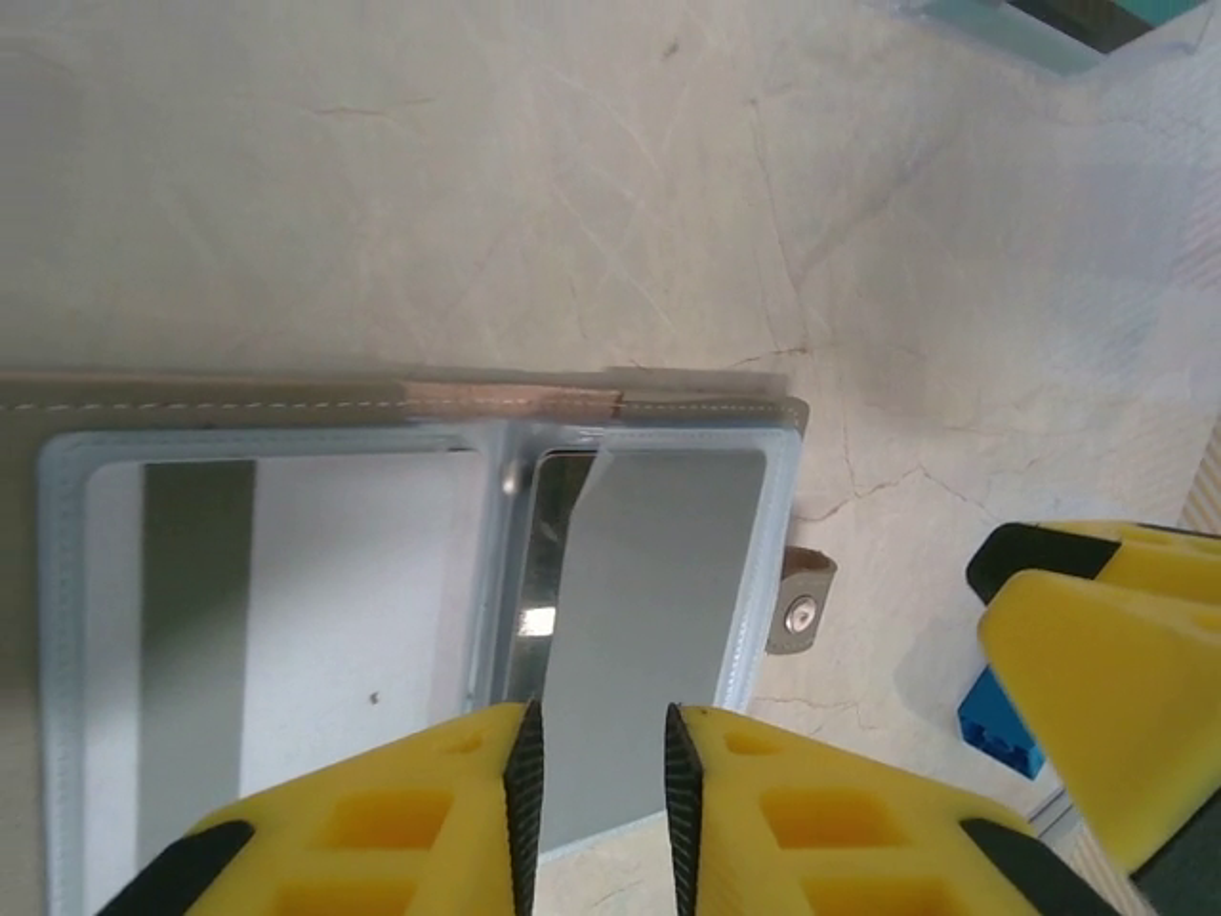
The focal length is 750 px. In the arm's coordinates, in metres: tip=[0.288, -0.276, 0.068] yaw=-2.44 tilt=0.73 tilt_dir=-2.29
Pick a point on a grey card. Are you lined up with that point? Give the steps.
Grey card: at (649, 592)
Where the gripper would land if lowered straight down: (440, 615)
Error right in the image ≈ 0.044 m
Error up in the image ≈ -0.011 m, after correcting for the viewing angle (in raw pixels, the point is above the landing spot)
Image right, in the arm's axes = (cos(yaw), sin(yaw)) = (cos(-2.44), sin(-2.44)) = (-0.764, -0.645)
Image up, in the arm's axes = (-sin(yaw), cos(yaw)) = (0.645, -0.764)
Move = error right × image right + error up × image up = 0.044 × (-0.764, -0.645) + (-0.011) × (0.645, -0.764) = (-0.041, -0.020) m
New position = tip + move = (0.288, -0.276) + (-0.041, -0.020) = (0.247, -0.296) m
Distance to move = √((-0.041)² + (-0.020)²) = 0.046 m
Lined up (within 0.02 m)? 0.046 ≥ 0.02, so no
